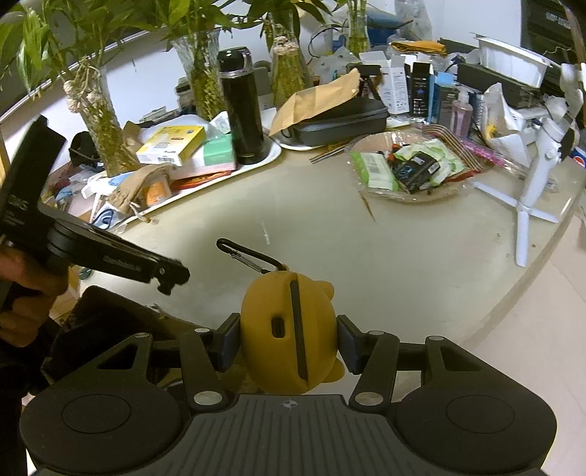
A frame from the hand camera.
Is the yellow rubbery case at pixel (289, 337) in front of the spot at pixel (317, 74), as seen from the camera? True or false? True
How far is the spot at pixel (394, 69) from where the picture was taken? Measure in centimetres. 54.3 centimetres
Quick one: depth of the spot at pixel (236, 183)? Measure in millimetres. 505 millimetres
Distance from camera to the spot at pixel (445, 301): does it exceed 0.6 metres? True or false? False
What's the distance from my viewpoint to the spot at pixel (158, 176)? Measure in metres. 0.441 metres
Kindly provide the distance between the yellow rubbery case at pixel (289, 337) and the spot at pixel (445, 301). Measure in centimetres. 26.5 centimetres
